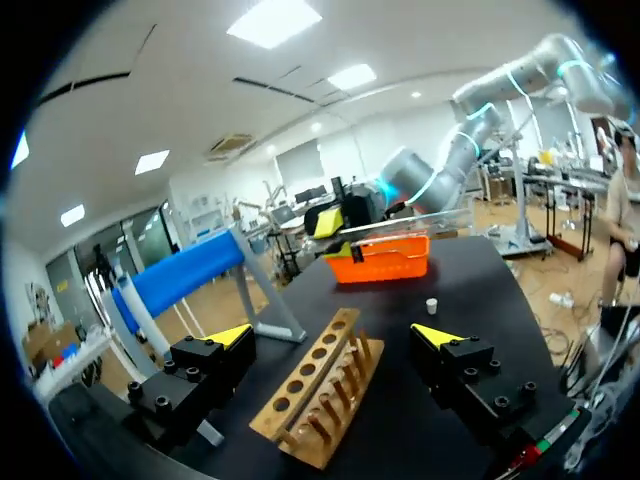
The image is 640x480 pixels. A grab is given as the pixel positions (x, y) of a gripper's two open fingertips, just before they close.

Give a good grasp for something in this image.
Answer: [[422, 310], [442, 308]]

